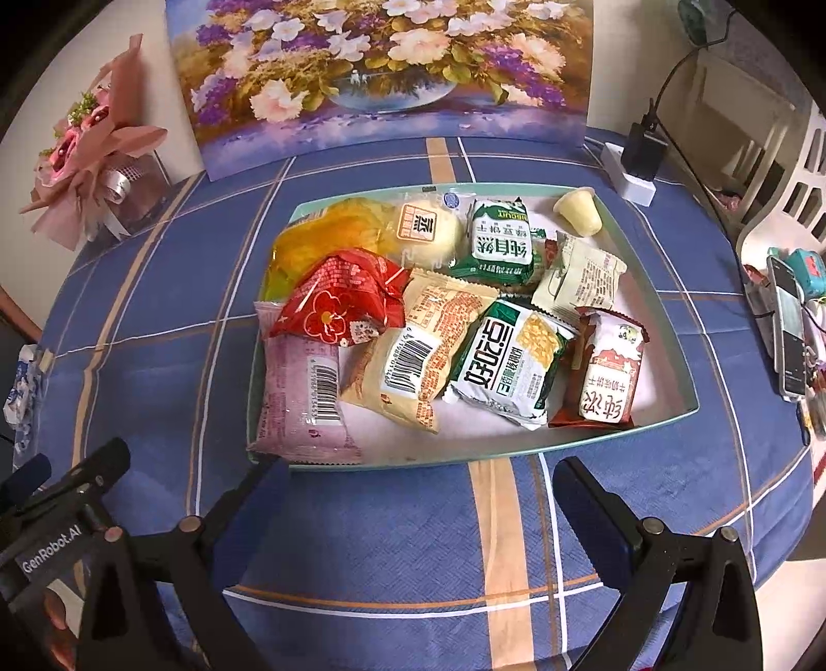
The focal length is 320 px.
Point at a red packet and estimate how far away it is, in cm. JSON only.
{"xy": [348, 299], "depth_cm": 16.5}
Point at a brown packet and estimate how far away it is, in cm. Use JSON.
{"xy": [402, 369], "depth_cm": 17.0}
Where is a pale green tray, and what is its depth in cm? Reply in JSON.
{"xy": [661, 329], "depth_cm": 18.9}
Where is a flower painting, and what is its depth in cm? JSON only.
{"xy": [251, 117], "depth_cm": 30.3}
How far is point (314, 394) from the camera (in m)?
0.165
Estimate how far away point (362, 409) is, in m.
0.197
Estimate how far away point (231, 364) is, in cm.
22.0
